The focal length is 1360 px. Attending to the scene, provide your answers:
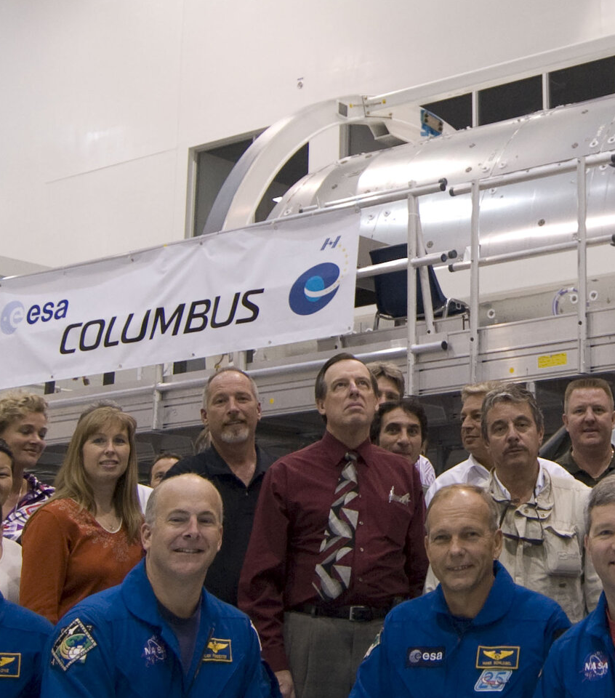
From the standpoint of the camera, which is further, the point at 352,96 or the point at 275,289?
the point at 352,96

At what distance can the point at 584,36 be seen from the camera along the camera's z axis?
46.0 feet

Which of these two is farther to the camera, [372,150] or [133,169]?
[133,169]

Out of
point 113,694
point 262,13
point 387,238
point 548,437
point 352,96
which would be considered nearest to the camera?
point 113,694

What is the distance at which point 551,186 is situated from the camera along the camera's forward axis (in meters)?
9.90

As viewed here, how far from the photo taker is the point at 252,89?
666 inches

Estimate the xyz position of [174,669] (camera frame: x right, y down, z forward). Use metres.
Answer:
(-0.39, 0.95, 4.19)

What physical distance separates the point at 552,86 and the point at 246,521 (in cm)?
983

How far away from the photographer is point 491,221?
10.1 metres

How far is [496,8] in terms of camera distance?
1485 centimetres

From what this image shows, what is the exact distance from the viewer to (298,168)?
16.2 m

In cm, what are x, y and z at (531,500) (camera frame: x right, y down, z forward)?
(84, 57, 513)

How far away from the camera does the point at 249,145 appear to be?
15.3m

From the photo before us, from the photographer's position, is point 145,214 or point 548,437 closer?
point 548,437

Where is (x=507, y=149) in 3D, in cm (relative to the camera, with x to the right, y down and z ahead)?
(160, -161, 1078)

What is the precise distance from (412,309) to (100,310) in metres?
2.59

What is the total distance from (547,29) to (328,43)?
3.04 m

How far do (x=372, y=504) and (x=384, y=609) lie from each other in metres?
0.39

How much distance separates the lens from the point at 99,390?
429 inches

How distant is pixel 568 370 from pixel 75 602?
369cm

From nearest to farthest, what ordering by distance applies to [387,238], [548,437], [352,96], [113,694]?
[113,694]
[548,437]
[387,238]
[352,96]

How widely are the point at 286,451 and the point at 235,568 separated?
169 inches

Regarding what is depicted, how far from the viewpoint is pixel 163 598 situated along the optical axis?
13.9ft
